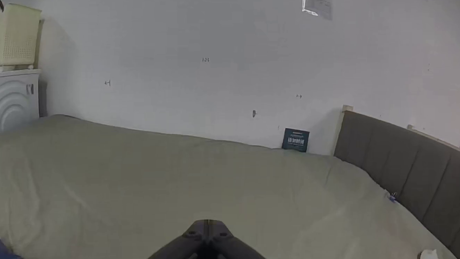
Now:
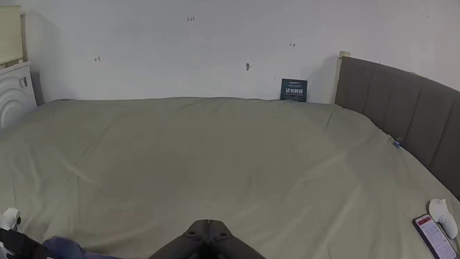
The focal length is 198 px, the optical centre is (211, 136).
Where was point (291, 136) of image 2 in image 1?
[293, 187]
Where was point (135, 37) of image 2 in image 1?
[148, 68]
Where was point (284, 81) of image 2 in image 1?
[287, 131]
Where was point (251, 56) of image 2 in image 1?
[259, 103]
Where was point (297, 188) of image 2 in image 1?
[299, 240]
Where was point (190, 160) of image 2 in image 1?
[197, 204]
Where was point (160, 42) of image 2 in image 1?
[172, 77]
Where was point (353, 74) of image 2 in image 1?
[354, 129]
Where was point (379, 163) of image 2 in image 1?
[375, 217]
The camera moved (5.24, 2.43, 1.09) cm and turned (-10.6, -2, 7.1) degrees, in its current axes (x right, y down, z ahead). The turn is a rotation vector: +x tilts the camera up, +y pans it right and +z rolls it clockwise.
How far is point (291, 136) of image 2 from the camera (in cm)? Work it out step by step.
Same point in image 1: (293, 187)
Lens distortion: too large to triangulate
Estimated depth ≈ 66.1 cm
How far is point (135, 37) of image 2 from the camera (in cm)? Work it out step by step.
Same point in image 1: (148, 68)
Lens distortion: too large to triangulate
Estimated depth ≈ 105.6 cm
